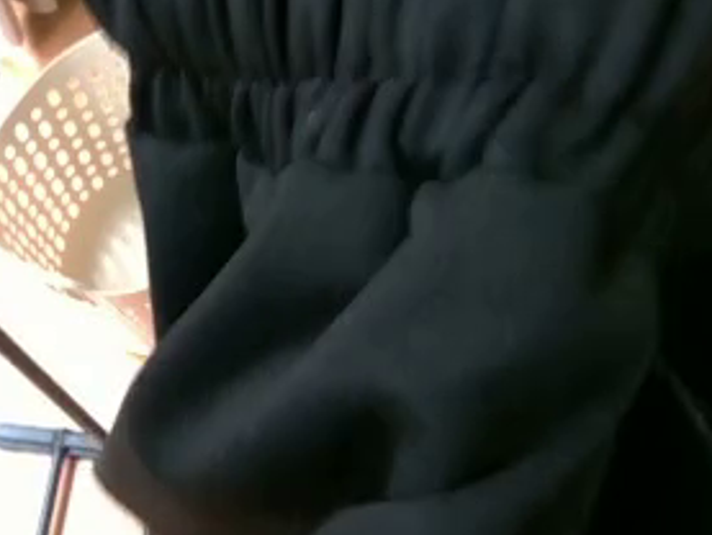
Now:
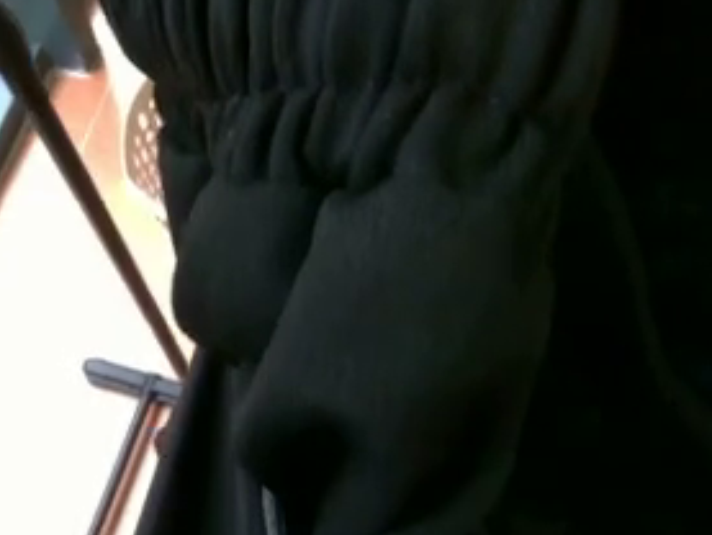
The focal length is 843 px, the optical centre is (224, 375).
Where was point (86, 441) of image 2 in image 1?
[5, 507]
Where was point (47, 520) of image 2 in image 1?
out of view
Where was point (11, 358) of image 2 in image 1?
out of view
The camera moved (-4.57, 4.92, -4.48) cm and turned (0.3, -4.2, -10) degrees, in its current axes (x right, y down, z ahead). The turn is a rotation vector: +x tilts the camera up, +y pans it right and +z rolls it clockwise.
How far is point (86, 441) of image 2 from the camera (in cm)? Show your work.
In image 1: (5, 507)
Lens distortion: small
With the camera's turn undone = (5, 507) rotated by (-0.3, 4.2, 10) degrees = (50, 475)
Parallax in x = 50 - 86 = -36 px
Pixels from centre = 50 - 224 = -174 px
Depth = (focal length · move right - pixels from centre · move ahead) / parallax = (843 · (-4.57) - (-174) · (-4.48)) / (-36) = (-3852.51 - 779.52) / (-36) = -4632.03 / (-36) = 128.7 cm
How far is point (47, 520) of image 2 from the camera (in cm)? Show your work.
In image 1: out of view, so can't triangulate
Depth ≈ 125.7 cm
